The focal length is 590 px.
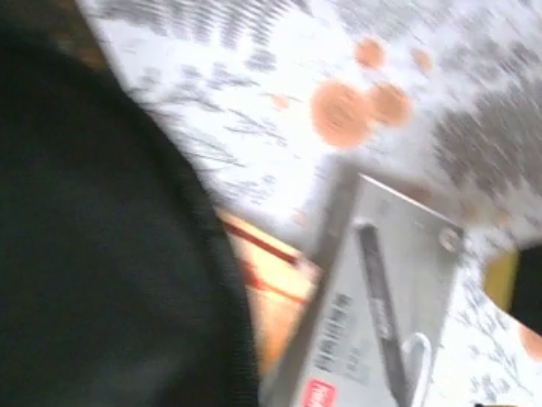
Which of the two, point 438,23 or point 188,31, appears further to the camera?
point 438,23

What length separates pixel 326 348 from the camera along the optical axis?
32.3cm

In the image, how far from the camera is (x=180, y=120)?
1.163 feet

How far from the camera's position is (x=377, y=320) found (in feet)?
1.112

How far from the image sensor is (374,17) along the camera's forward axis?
42.7 cm

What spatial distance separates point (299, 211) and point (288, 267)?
2.00 inches

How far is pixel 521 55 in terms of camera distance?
1.569 feet

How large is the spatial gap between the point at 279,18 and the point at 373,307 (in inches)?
7.84

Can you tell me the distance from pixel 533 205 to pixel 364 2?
0.662 ft

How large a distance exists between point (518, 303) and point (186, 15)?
0.257m

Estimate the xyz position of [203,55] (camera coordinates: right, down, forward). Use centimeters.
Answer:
(-4.1, -9.2, 36.9)

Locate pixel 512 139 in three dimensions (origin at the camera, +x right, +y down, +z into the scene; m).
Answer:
(0.189, -0.050, 0.455)

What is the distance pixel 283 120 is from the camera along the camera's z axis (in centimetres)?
38.1

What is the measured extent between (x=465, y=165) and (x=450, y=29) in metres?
0.109

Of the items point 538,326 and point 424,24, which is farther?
point 424,24

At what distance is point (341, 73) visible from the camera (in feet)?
1.331

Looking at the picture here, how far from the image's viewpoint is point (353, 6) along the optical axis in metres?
0.421

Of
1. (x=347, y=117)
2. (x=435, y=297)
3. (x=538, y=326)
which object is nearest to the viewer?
(x=538, y=326)

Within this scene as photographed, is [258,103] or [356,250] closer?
[356,250]

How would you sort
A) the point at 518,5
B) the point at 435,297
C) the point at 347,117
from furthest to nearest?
1. the point at 518,5
2. the point at 347,117
3. the point at 435,297

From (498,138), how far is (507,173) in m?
0.028

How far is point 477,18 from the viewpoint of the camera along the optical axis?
467 mm

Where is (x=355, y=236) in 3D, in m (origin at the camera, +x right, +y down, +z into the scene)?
(0.050, 0.020, 0.346)
